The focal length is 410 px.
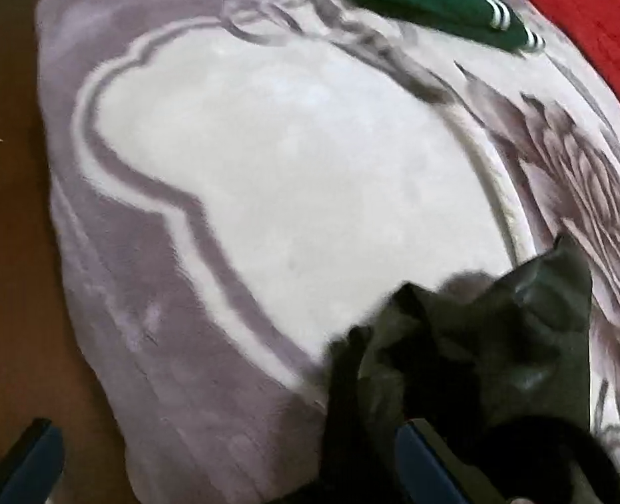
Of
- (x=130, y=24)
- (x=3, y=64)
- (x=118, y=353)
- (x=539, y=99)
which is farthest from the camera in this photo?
(x=3, y=64)

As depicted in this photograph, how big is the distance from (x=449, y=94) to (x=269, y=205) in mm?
261

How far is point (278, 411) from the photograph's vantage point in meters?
0.26

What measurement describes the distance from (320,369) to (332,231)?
0.362ft

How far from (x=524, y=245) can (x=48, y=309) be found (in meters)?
0.77

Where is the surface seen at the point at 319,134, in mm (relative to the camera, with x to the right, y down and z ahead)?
(12, -109, 369)

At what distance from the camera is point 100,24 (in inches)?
15.43

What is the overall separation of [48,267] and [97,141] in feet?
1.63

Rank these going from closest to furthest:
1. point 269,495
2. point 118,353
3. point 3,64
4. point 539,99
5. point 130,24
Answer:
1. point 269,495
2. point 118,353
3. point 130,24
4. point 539,99
5. point 3,64

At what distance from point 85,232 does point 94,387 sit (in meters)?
0.42

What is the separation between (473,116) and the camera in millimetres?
457

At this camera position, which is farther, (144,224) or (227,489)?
(144,224)

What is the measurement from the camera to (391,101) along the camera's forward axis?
16.51 inches

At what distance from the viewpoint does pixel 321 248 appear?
1.039 feet

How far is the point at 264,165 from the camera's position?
337mm

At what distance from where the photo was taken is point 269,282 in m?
0.29

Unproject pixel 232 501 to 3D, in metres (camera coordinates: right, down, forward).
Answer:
(-0.047, 0.168, 0.235)

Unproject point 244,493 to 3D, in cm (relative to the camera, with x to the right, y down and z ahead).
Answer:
(-3.8, 16.0, 23.5)

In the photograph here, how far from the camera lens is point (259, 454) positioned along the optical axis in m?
0.24

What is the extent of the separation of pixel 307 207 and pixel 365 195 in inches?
2.22

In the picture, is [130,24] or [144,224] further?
[130,24]

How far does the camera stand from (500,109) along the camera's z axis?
0.49 metres

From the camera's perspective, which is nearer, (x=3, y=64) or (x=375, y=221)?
(x=375, y=221)
